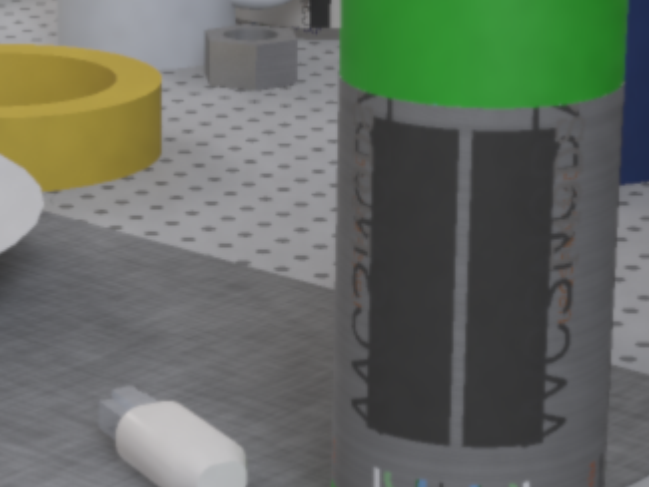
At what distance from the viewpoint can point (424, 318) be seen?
472 millimetres

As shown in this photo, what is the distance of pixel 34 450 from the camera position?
0.559 meters

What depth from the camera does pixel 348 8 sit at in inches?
18.57

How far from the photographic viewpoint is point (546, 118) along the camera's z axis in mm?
461

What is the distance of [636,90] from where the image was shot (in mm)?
774

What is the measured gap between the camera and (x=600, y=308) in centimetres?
48.3

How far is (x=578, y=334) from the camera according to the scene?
1.570 feet

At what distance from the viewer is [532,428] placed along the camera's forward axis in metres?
0.478

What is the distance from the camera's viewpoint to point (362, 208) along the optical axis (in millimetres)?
476
